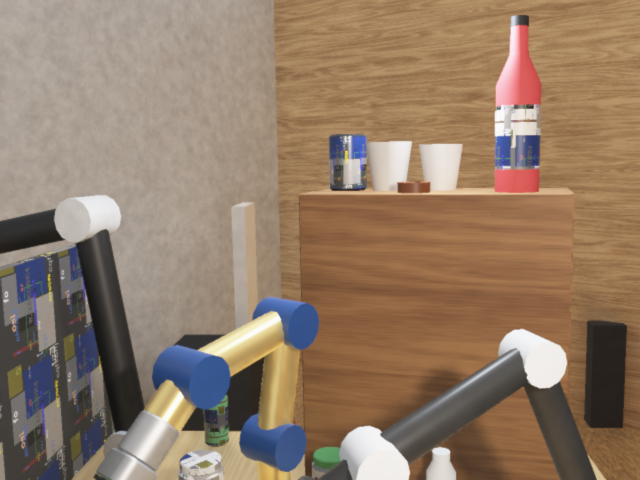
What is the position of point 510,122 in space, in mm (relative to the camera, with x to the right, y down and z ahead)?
(326, -201, 1162)

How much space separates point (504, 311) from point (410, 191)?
0.264 m

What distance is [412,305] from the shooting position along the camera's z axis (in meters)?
1.200

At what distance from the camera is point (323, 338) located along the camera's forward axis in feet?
4.121

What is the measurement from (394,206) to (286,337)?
31.7cm

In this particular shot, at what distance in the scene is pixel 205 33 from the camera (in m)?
3.976

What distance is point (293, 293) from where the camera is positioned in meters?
4.674

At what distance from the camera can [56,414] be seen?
129.4cm

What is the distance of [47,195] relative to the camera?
124.93 inches

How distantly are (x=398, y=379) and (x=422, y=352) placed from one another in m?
0.068

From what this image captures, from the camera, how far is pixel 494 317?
1162 millimetres

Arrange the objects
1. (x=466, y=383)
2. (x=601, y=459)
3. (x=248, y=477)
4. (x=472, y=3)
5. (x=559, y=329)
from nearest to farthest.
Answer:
(x=466, y=383) < (x=559, y=329) < (x=248, y=477) < (x=601, y=459) < (x=472, y=3)

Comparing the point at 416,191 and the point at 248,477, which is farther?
the point at 248,477

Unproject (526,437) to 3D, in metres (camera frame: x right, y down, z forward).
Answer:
(0.357, 0.341, 1.172)

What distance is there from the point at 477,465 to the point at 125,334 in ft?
2.150

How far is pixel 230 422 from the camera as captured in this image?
10.843 ft

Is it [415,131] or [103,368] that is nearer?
[103,368]
